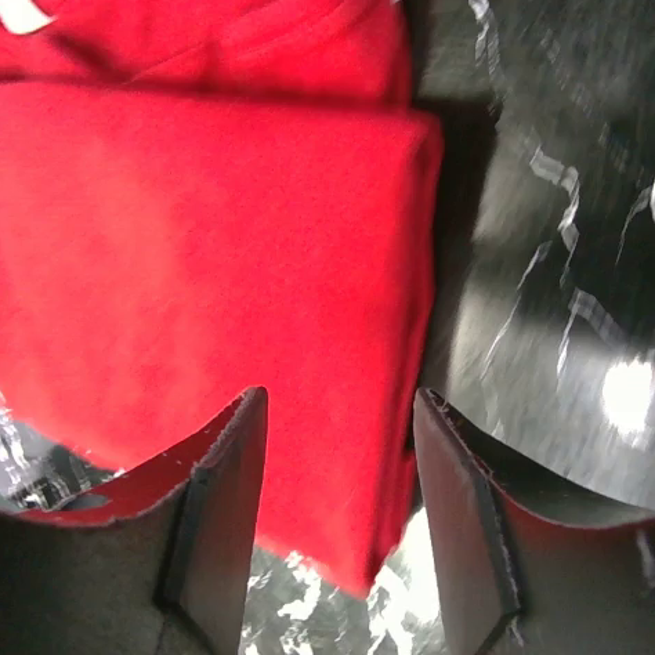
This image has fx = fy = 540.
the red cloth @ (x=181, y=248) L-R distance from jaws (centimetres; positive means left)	+5.7
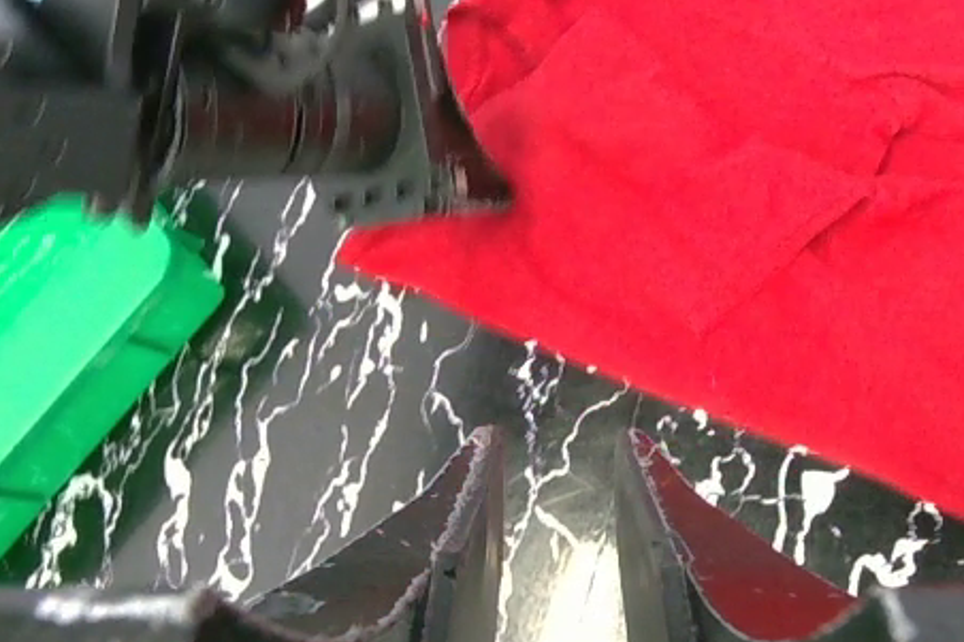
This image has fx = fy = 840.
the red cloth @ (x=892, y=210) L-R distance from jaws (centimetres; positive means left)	-14.6
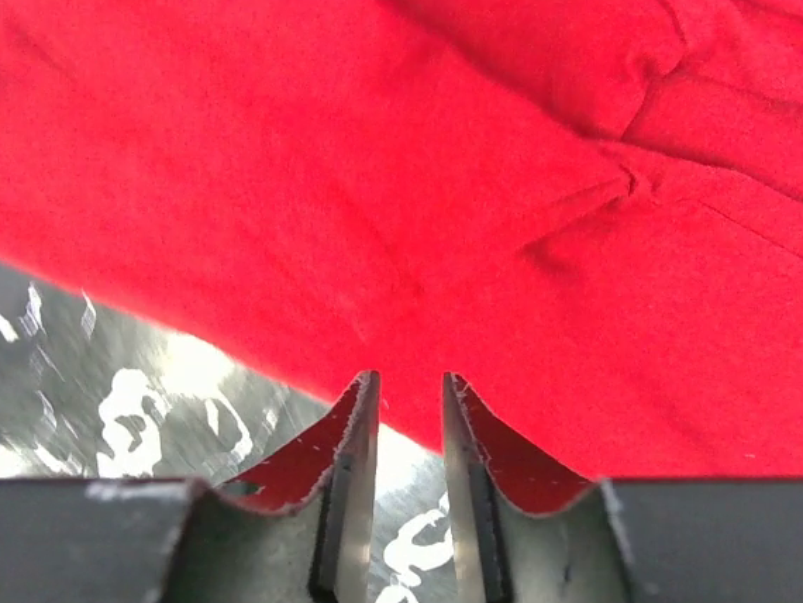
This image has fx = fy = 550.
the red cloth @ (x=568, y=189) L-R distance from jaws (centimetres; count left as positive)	-5.1
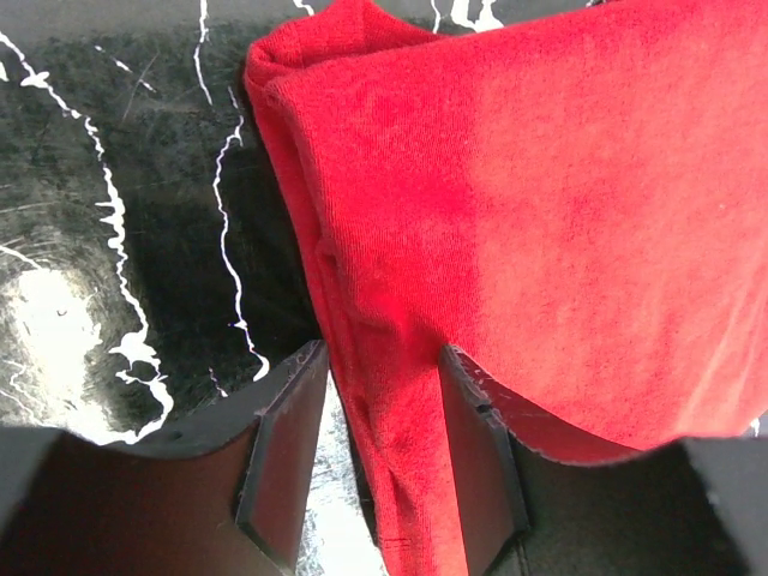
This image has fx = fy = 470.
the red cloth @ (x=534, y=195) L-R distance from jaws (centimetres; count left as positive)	-4.9
